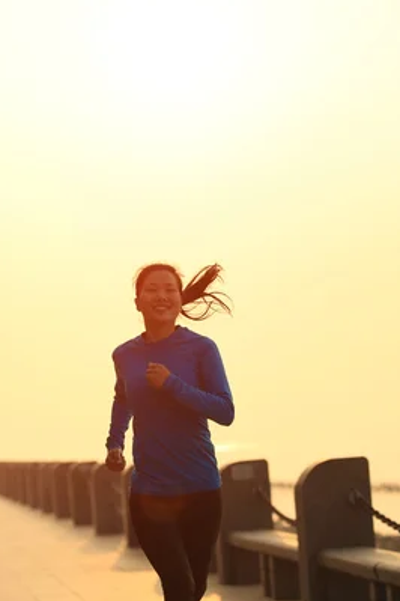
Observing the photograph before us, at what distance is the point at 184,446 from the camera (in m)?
5.52

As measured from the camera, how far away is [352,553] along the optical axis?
9770 mm

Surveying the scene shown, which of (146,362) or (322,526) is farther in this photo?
(322,526)

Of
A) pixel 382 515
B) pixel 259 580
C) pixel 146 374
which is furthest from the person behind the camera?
pixel 259 580

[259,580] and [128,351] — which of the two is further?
[259,580]

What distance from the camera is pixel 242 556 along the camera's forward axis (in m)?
12.9

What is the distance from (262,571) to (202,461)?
661cm

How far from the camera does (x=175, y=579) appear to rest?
217 inches

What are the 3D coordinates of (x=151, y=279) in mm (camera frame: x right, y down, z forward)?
(-208, -89, 5654)

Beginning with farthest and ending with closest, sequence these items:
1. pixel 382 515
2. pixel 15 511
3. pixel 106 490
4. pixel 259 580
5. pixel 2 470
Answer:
pixel 2 470, pixel 15 511, pixel 106 490, pixel 259 580, pixel 382 515

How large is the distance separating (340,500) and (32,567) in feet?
22.6

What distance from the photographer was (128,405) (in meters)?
5.80

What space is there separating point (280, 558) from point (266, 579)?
42 cm

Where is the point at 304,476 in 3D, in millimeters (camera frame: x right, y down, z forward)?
(800, 1347, 10197)

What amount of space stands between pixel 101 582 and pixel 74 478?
10.8 meters

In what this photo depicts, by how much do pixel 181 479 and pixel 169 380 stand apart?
17.2 inches

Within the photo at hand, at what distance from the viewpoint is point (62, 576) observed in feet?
48.6

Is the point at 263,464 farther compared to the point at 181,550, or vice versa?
the point at 263,464

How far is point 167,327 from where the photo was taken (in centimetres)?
569

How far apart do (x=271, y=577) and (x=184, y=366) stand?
6.37 meters

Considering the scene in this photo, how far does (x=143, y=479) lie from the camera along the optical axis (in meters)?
5.58

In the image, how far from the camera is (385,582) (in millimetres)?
8694

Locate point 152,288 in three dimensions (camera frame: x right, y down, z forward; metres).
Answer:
(-0.20, -0.05, 5.64)
